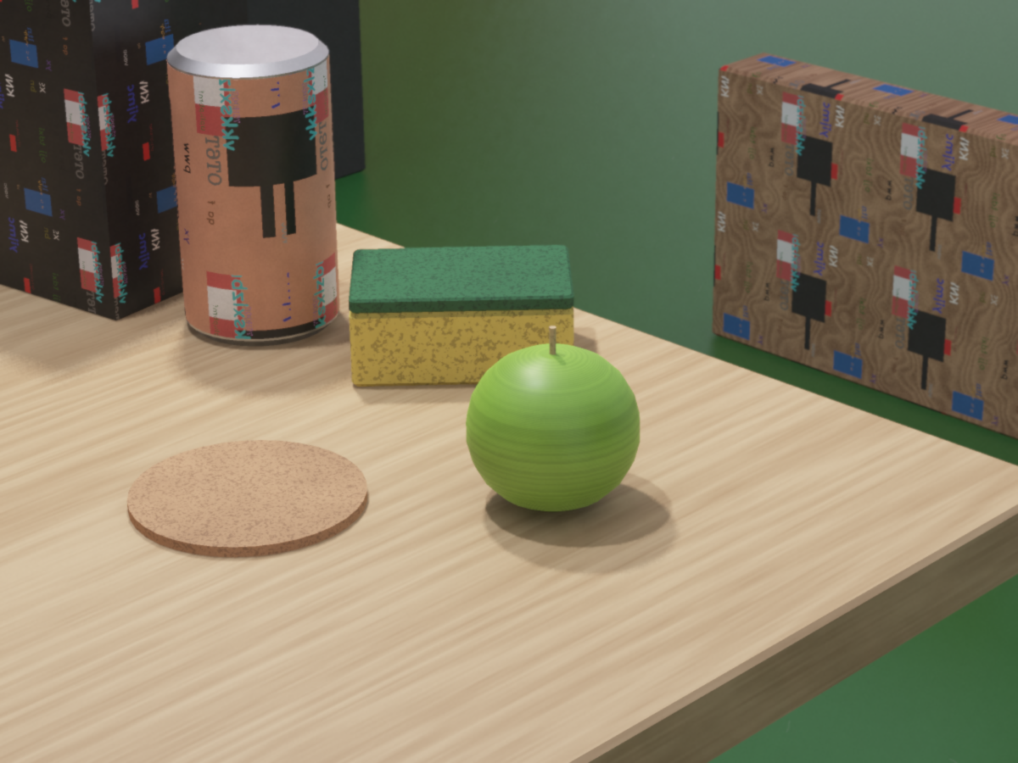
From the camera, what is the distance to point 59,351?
3.327ft

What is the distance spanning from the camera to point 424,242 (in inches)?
115.39

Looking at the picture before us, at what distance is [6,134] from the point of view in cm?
104.6

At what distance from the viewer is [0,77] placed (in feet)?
3.397

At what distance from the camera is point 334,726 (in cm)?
74.4

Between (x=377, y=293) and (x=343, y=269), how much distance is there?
133 mm

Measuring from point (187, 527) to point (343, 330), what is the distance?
7.63 inches

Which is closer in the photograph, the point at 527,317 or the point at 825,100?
the point at 527,317

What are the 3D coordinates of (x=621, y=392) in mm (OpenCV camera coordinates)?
(40, 4, 856)

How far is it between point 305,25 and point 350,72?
104 mm

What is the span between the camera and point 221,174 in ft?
3.224

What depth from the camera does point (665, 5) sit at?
12.810 ft

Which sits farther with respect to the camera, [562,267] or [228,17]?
[228,17]

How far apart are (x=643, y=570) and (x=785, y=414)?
14.0 centimetres

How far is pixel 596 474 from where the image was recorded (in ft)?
2.786

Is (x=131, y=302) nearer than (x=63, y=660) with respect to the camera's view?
No

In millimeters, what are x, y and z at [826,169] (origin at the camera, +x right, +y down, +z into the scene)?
(323, -216, 2471)

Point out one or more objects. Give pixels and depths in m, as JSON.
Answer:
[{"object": "coaster", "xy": [247, 498], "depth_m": 0.877}, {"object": "sponge", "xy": [453, 310], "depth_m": 0.963}]
